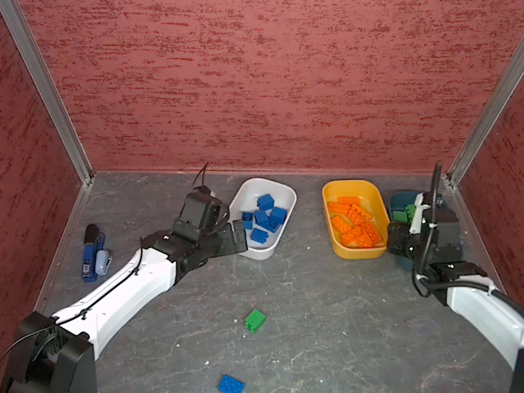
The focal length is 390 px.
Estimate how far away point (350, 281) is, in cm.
99.9
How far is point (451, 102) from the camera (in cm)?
107.2
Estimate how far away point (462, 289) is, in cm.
60.1
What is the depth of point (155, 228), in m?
1.109
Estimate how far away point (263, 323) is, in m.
0.912
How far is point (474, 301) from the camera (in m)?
0.577
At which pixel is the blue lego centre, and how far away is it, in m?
(277, 215), 1.096 m
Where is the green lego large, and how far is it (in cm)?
(254, 319), 89.8 cm
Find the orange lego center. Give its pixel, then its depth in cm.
(338, 220), 109.9 cm
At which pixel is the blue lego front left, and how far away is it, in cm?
(230, 386), 81.1 cm
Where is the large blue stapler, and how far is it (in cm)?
(95, 240), 104.8 cm
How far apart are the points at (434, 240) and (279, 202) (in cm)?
53.6
